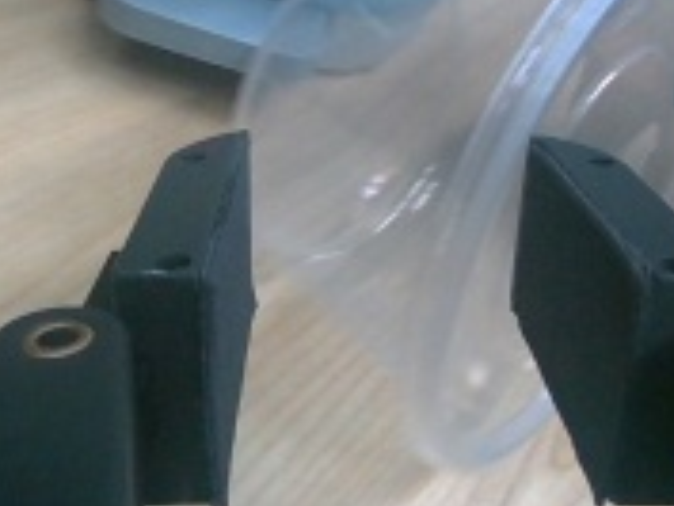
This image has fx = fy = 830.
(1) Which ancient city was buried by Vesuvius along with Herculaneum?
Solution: Pompeii
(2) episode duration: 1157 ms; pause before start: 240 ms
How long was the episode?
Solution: The episode lasted 1157 ms.
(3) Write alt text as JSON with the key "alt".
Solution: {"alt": "Two black gripper jaws on either side of a transparent cup on a wood-grain surface, with a blue object behind"}
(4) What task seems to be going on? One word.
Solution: Grasping
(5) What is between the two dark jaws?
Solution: It is a clear plastic cup lying on its side.
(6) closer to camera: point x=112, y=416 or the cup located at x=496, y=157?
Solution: point x=112, y=416
